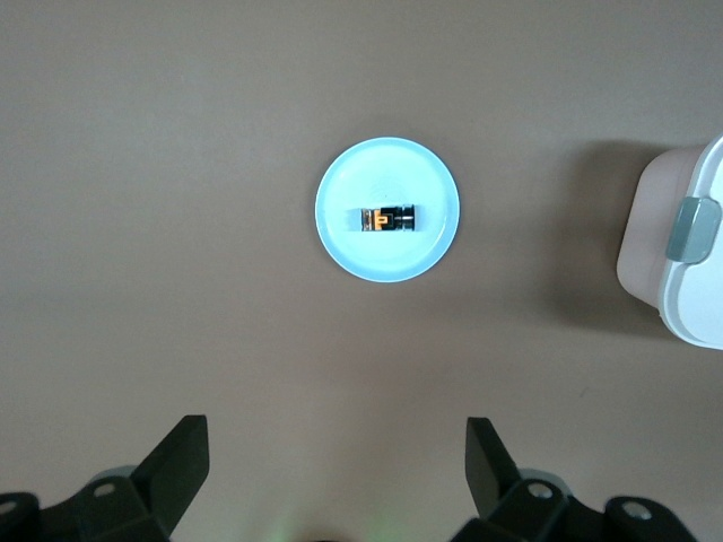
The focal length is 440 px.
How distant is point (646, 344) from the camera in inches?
24.55

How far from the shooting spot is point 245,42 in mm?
538

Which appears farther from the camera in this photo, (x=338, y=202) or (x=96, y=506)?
(x=338, y=202)

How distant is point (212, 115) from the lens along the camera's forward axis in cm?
55.6

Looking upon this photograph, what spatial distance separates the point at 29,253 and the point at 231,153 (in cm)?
31.4

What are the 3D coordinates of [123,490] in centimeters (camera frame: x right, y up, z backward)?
(-5.8, -5.1, -10.4)

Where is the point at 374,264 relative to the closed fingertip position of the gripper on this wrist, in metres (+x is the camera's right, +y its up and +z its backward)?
(0.023, 0.077, -0.427)

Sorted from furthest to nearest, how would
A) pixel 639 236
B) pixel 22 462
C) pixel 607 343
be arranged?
1. pixel 22 462
2. pixel 607 343
3. pixel 639 236

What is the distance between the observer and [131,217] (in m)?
0.584

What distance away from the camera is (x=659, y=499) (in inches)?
26.75

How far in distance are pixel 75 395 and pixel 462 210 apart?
0.620 meters

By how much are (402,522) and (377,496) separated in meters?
0.063

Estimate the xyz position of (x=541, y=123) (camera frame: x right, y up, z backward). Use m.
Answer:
(0.227, 0.195, -0.559)

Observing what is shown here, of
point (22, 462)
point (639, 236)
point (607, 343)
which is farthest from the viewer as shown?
point (22, 462)

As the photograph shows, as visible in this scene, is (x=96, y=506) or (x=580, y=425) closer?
(x=96, y=506)

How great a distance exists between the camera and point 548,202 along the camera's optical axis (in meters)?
0.581

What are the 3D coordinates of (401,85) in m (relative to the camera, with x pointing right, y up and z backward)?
(0.046, 0.240, -0.549)

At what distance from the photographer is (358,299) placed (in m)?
0.609

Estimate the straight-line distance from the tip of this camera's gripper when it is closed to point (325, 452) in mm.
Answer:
538

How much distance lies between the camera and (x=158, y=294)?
0.607m

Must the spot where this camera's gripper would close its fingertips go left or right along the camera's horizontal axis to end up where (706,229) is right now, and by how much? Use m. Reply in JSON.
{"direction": "right", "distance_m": 0.349}

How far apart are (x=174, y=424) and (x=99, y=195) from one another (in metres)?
0.342

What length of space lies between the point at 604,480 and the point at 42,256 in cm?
88.7

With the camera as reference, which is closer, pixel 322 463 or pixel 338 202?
pixel 338 202

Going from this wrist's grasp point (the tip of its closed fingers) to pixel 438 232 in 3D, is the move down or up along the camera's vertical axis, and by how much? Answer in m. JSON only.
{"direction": "up", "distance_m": 0.120}

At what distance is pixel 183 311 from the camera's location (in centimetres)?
61.2

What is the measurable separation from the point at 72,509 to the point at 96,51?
0.612m
